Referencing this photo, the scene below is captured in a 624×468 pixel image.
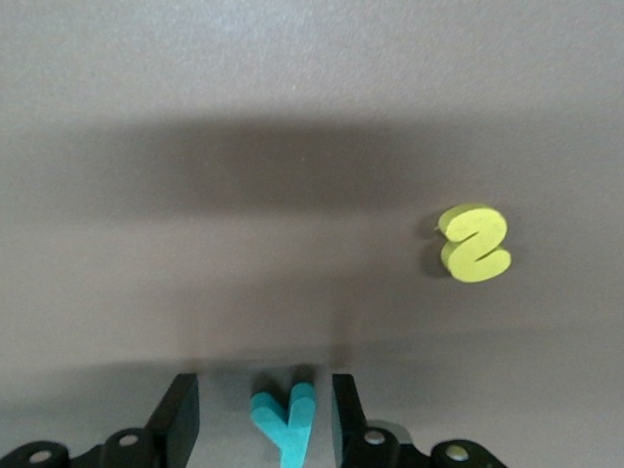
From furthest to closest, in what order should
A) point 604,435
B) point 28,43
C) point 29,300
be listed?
point 604,435 → point 29,300 → point 28,43

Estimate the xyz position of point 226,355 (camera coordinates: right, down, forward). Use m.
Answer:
(-0.030, 0.043, 0.159)

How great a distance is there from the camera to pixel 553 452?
0.18 metres

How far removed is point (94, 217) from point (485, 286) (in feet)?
0.43

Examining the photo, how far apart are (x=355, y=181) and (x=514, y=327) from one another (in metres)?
0.08

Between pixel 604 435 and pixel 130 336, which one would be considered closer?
pixel 130 336

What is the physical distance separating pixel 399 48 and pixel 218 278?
0.09m

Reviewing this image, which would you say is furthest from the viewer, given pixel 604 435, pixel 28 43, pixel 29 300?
pixel 604 435

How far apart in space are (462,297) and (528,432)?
68mm

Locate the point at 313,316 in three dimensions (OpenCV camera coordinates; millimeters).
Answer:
(0, 28, 157)

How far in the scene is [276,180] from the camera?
141mm

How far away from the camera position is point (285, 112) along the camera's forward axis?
13.4cm

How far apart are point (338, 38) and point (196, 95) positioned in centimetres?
4.4

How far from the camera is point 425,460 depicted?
0.379 feet

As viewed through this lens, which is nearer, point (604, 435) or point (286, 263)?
point (286, 263)

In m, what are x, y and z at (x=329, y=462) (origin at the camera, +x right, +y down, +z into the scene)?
(0.007, 0.089, 0.178)

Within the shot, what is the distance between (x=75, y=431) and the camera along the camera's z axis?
16.5 cm

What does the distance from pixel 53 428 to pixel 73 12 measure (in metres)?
0.14

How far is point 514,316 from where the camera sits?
0.16 m

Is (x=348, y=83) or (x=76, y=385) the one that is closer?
(x=348, y=83)

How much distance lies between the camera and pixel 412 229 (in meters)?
0.15

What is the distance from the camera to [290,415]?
163 mm

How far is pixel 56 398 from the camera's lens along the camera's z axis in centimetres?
15.9
